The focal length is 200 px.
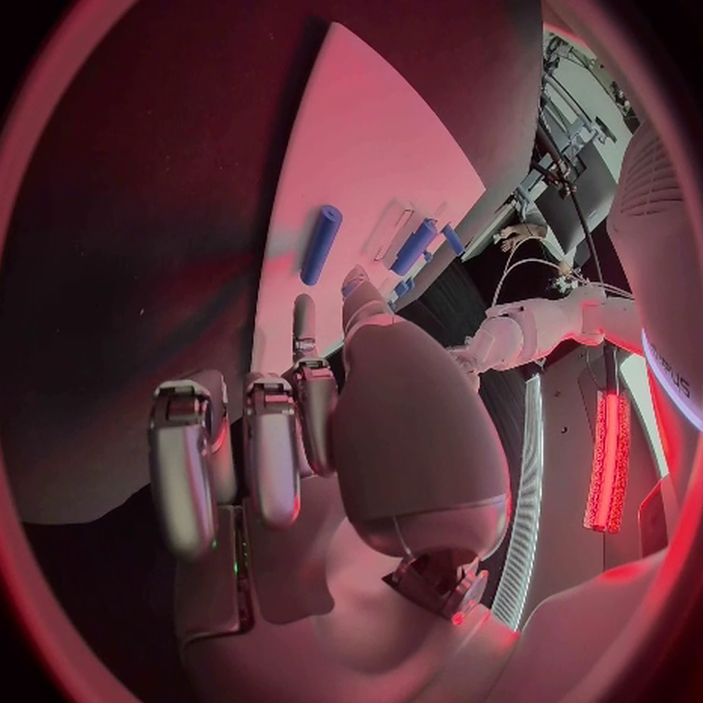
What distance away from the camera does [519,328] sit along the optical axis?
329 millimetres

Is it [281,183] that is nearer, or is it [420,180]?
[281,183]

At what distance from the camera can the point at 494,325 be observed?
14.11 inches

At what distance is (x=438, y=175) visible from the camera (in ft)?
0.542

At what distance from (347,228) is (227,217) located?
0.094m

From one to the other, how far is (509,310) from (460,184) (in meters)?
0.263

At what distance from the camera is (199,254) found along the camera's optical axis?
0.082 meters

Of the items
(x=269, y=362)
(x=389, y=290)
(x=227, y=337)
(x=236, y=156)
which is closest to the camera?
(x=236, y=156)

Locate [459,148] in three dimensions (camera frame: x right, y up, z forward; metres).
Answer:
(0.107, 0.159, 0.146)

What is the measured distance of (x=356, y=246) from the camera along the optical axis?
7.10 inches

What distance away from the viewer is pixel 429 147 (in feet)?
0.409

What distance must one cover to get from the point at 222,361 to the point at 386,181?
187 mm

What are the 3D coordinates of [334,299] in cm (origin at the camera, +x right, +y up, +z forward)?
(-2.0, 4.9, 23.7)

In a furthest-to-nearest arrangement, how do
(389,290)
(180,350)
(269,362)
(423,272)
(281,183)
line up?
(423,272) > (389,290) > (269,362) > (180,350) > (281,183)

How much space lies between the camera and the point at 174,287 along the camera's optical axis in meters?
0.082

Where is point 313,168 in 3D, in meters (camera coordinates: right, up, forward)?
(-0.019, 0.076, 0.088)

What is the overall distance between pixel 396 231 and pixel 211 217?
0.155 m

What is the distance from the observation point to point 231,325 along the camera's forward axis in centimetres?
14.3

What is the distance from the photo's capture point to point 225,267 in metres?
0.102

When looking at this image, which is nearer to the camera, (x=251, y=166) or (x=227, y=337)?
(x=251, y=166)

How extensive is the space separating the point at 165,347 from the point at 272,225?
0.097m

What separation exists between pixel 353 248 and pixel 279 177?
0.103 meters

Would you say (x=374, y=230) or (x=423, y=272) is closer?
(x=374, y=230)
